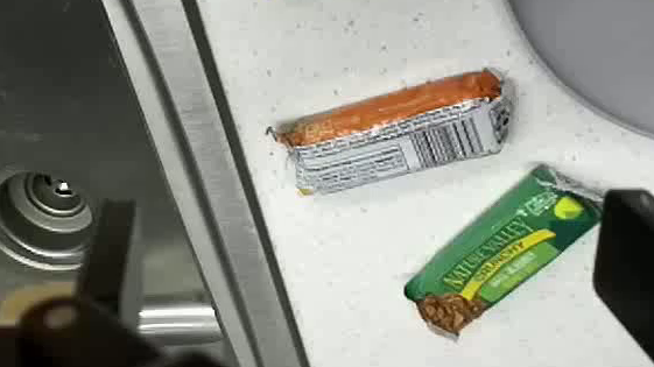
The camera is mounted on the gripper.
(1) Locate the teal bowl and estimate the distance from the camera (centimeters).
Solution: not visible
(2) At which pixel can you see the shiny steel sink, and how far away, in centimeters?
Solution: 181,72, 44.2 centimeters
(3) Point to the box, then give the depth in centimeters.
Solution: not found
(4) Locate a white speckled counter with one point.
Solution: 423,15
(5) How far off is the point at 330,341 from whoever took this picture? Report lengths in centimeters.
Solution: 55.4 centimeters
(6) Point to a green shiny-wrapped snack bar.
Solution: 504,242
